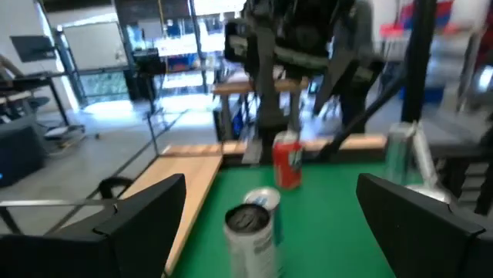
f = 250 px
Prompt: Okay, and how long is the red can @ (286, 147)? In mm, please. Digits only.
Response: 133

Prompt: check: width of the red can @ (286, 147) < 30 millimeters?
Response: no

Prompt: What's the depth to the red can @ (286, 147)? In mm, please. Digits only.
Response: 533

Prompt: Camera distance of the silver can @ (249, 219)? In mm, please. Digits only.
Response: 286

